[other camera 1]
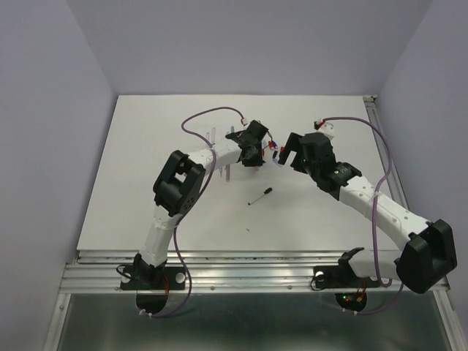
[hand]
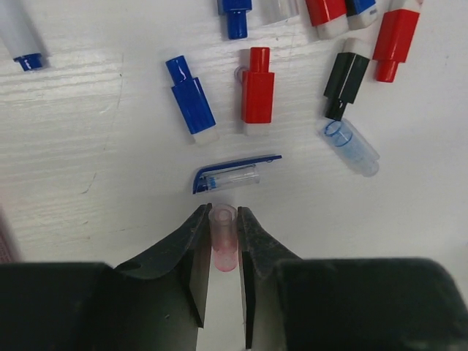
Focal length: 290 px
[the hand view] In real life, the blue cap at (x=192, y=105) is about 0.033 m long.
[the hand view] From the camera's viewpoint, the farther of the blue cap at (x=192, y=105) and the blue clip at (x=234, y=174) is the blue clip.
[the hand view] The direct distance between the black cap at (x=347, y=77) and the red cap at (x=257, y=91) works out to 0.048 m.
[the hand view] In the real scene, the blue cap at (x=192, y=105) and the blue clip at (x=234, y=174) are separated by 0.043 m, point to point.
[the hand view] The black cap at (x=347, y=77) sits 0.141 m from the camera.
